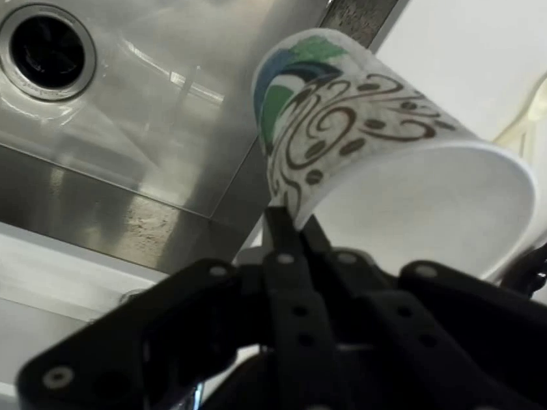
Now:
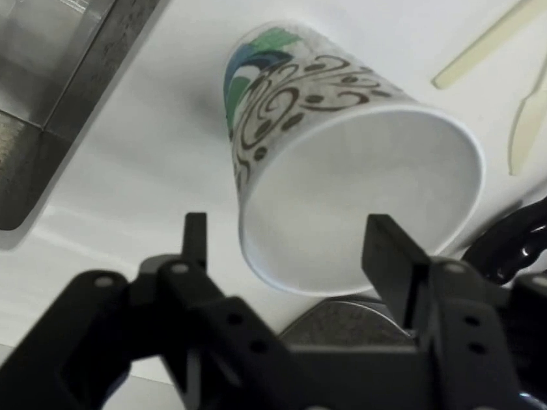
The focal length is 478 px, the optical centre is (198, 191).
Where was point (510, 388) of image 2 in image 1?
on the gripper
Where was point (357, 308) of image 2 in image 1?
hidden
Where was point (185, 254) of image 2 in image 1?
on the gripper
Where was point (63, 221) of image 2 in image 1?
hidden
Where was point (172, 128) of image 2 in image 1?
hidden
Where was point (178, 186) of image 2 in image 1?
hidden
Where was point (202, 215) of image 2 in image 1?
moved
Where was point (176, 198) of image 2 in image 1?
hidden
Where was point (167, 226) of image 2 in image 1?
hidden
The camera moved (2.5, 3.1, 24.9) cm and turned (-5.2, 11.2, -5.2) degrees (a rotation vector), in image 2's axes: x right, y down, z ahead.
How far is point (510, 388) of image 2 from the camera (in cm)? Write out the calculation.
Same point in image 1: it moves with the camera, so can't triangulate
Depth by eye ≈ 7.5 cm
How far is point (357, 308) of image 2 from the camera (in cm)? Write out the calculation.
Same point in image 1: hidden, so can't triangulate
Depth by eye ≈ 35.4 cm
